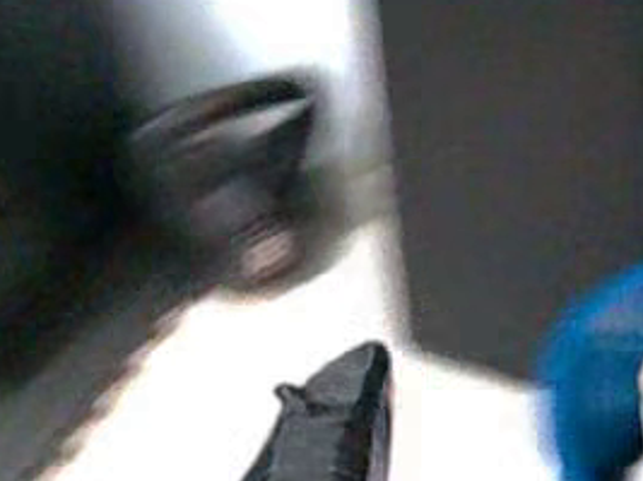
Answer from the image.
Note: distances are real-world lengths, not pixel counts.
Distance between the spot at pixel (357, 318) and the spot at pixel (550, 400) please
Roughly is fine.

The distance is about 373 mm.

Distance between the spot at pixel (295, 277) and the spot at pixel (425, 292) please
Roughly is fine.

The distance is about 212 mm.

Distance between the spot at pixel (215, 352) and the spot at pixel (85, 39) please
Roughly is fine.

The distance is about 366 mm.

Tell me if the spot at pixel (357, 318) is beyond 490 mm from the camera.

Yes.

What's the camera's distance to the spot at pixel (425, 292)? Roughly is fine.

It's roughly 893 mm from the lens.

